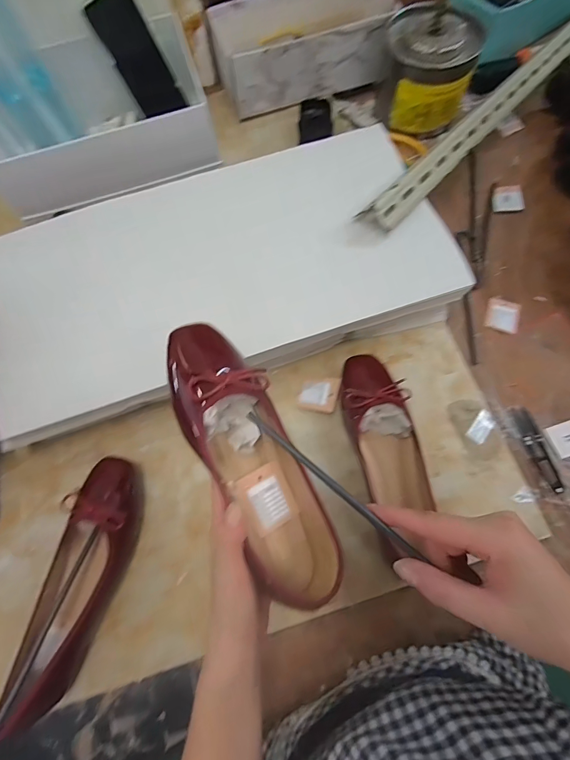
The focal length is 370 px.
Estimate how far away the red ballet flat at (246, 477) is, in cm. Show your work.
Endpoints: (190, 325), (315, 610)
Physical span ≈ 25.4 cm
Apparent span = √((315 − 190)² + (610 − 325)²) = 311 px
Depth = focal length × physical span / apparent span = 370 × 25.4 / 311 = 30.2 cm
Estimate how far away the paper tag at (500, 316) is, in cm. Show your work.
Endpoints: (486, 312), (519, 319)
Physical span ≈ 4.7 cm
Apparent span = √((519 − 486)² + (319 − 312)²) = 34 px
Depth = focal length × physical span / apparent span = 370 × 4.7 / 34 = 51.1 cm
